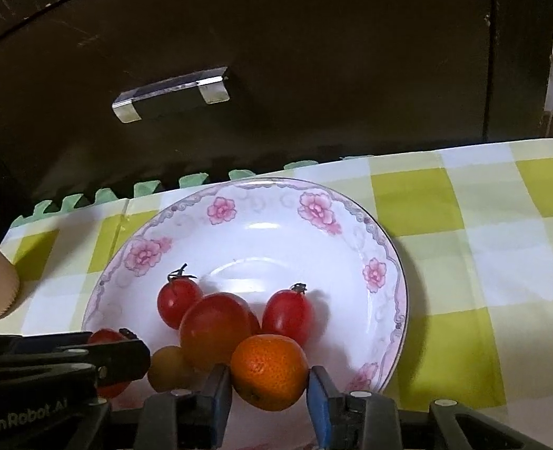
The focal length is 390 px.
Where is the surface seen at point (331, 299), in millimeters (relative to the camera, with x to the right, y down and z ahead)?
(30, 40, 211)

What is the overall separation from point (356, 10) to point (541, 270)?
0.191m

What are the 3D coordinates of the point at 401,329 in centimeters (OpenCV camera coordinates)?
(5.5, 4.4, 16.1)

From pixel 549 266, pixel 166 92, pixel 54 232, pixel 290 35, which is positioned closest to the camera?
pixel 549 266

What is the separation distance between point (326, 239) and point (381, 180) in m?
0.070

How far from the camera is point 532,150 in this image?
24.8cm

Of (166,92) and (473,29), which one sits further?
(166,92)

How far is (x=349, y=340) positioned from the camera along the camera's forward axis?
0.190 m

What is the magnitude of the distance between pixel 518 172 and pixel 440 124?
66 millimetres

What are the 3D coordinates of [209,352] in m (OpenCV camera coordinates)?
(-0.031, 0.059, 0.174)

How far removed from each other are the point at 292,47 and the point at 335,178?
0.098m

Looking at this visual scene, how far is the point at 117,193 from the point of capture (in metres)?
0.352

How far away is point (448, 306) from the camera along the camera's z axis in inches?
7.80

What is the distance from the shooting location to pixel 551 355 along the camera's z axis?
0.161 meters

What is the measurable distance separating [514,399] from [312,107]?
224 millimetres

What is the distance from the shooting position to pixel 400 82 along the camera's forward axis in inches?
9.76

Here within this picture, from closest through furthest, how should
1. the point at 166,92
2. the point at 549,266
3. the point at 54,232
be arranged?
the point at 549,266, the point at 166,92, the point at 54,232

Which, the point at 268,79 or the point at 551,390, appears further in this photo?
the point at 268,79

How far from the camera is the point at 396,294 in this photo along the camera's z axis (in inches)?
6.97

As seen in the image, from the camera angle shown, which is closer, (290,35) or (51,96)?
(290,35)

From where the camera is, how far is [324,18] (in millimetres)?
224

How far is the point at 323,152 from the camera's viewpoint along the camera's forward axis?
0.981 feet

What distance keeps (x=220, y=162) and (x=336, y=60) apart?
4.98 inches
